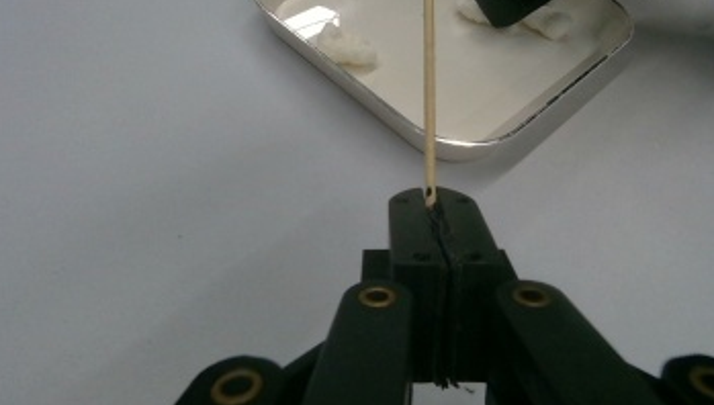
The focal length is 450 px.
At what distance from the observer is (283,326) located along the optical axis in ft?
0.465

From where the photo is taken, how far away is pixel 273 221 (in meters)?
0.163

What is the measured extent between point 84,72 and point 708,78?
30.4 centimetres

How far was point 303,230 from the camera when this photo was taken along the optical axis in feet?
0.529

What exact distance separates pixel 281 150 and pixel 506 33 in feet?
0.448

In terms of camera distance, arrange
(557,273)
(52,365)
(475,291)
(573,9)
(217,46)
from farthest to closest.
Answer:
(573,9) > (217,46) > (557,273) > (52,365) > (475,291)

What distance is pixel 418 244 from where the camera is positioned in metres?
0.084

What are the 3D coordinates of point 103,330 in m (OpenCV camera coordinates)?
(-0.077, 0.039, 0.139)

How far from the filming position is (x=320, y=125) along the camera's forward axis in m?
0.190

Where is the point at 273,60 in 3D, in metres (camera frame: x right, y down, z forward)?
(-0.039, -0.067, 0.211)

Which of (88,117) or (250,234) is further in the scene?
(88,117)

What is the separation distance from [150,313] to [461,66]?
0.553 ft

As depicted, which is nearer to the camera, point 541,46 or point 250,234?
point 250,234

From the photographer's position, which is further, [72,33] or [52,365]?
[72,33]

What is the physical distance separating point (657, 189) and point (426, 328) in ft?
0.507

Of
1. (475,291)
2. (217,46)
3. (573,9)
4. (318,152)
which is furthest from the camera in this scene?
(573,9)

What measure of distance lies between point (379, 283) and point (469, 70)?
0.164m

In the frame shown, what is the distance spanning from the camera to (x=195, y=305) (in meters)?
0.144

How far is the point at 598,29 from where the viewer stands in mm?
229

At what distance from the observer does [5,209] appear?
0.530 ft

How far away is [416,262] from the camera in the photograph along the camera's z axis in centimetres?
7.7

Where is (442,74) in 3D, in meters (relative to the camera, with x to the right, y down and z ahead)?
(0.041, -0.061, 0.209)

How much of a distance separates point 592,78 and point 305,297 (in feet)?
0.582
